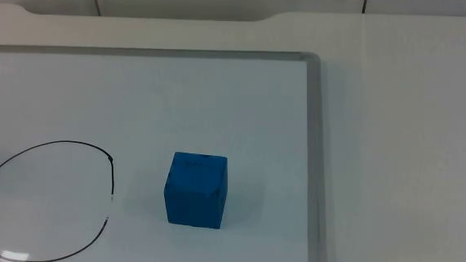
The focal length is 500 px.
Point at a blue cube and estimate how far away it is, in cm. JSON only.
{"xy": [196, 191], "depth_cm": 42.6}
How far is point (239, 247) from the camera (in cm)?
44.9
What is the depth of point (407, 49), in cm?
64.1
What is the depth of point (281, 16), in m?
0.708
